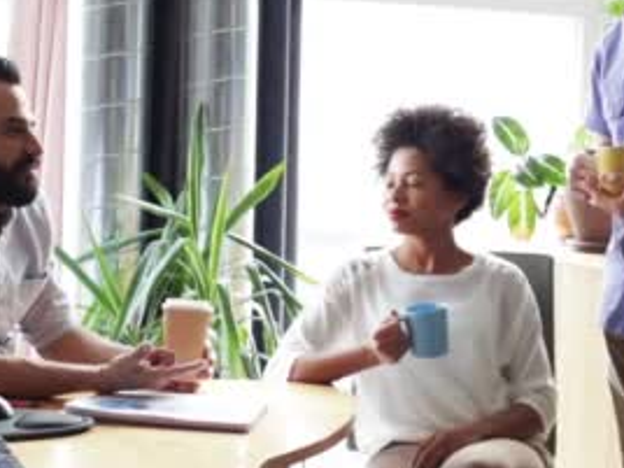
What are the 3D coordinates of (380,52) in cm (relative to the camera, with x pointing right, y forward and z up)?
(25, 491, 65)

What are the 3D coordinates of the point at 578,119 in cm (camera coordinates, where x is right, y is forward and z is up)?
(102, 522, 44)

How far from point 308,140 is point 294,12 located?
1.95 ft

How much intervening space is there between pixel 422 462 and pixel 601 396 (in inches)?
49.4

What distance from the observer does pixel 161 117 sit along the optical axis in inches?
166

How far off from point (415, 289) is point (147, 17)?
1.96 m

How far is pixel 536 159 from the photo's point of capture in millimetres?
3962

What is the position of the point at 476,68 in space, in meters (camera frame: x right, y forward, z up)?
(0.61, 5.07, 0.61)

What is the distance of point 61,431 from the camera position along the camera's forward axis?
1967 millimetres

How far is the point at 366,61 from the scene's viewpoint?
4.89 m

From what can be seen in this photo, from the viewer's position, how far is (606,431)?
3.38 meters

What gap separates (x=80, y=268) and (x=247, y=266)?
506 millimetres

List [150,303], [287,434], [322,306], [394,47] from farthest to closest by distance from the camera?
[394,47] → [150,303] → [322,306] → [287,434]

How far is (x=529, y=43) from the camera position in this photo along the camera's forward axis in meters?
5.14

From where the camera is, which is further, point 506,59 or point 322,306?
point 506,59

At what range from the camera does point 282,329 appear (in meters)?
4.11

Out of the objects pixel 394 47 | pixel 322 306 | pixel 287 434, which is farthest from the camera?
pixel 394 47

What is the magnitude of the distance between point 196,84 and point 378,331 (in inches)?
77.7

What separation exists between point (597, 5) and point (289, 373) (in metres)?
3.05

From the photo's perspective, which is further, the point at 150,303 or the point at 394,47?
the point at 394,47

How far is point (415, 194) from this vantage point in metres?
2.49

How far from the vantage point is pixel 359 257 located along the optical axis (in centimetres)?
255

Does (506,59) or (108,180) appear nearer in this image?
(108,180)
